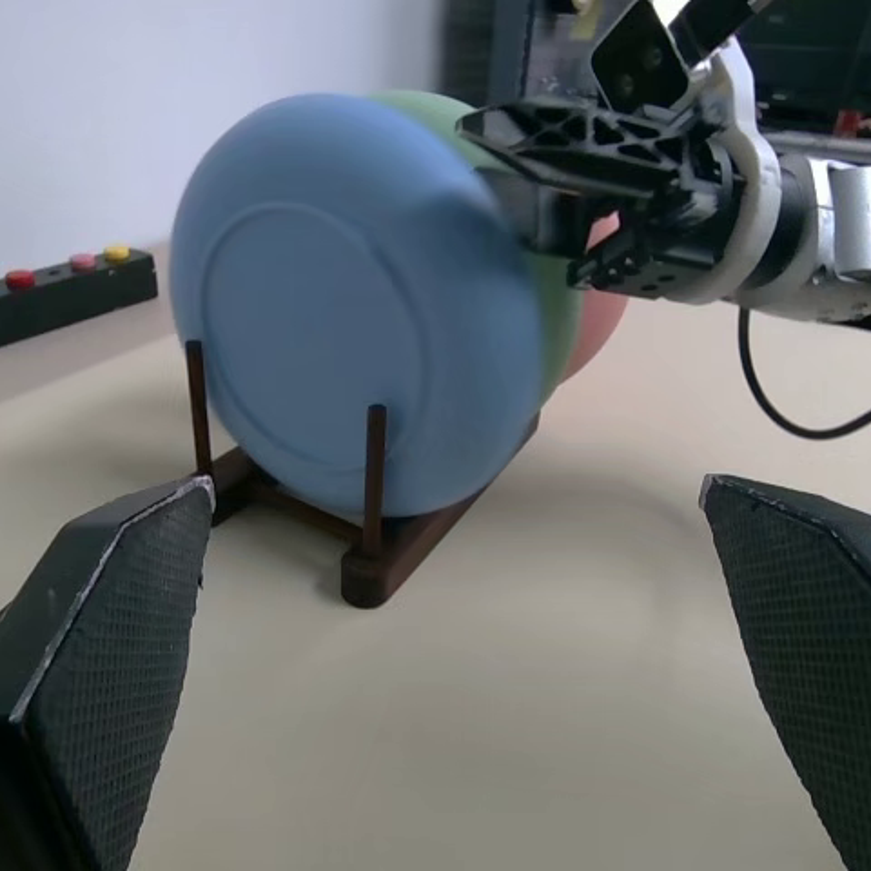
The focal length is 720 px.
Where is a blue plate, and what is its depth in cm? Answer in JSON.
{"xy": [349, 273], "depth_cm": 26.3}
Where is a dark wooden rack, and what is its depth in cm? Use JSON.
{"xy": [389, 548], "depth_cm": 31.1}
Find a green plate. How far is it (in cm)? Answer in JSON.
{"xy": [434, 109], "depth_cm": 27.7}
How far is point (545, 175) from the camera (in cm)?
22.2
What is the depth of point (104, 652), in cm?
6.8
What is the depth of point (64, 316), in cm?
56.8
